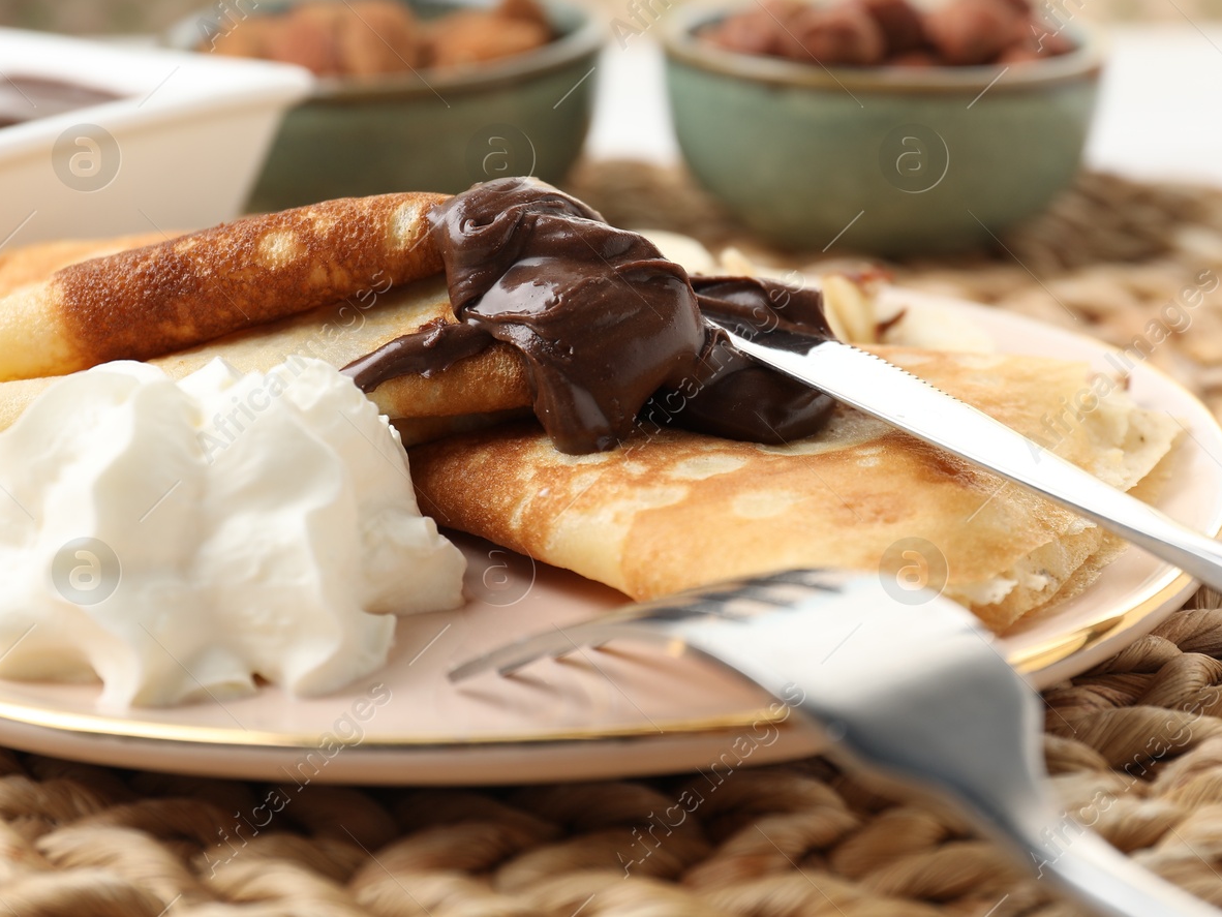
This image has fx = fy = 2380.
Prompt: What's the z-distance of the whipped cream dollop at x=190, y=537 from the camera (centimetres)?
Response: Approx. 30.6 centimetres.

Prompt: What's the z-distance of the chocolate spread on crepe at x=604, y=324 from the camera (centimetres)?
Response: Approx. 33.4 centimetres.

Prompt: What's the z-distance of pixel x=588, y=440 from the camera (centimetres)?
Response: Approx. 34.0 centimetres.

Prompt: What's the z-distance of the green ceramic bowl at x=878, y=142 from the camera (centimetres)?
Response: Approx. 51.9 centimetres.

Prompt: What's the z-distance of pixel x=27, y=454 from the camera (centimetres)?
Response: Approx. 31.0 centimetres.

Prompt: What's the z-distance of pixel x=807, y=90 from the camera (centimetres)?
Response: Approx. 52.1 centimetres.

